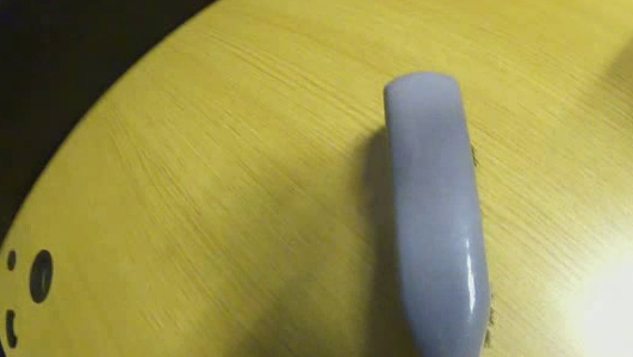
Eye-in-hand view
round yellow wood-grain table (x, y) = (x=222, y=201)
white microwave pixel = Not in the image
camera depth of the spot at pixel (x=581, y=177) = 16 centimetres
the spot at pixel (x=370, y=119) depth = 20 centimetres
